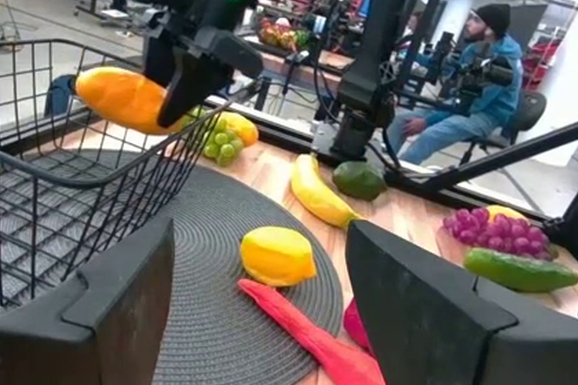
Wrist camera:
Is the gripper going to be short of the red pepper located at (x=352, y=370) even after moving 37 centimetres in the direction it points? no
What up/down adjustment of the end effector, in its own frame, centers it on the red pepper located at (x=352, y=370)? down by 19.2 centimetres
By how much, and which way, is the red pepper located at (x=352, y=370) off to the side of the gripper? right by 7.8 centimetres
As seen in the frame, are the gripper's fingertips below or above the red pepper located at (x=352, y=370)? above
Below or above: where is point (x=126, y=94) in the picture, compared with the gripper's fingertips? above
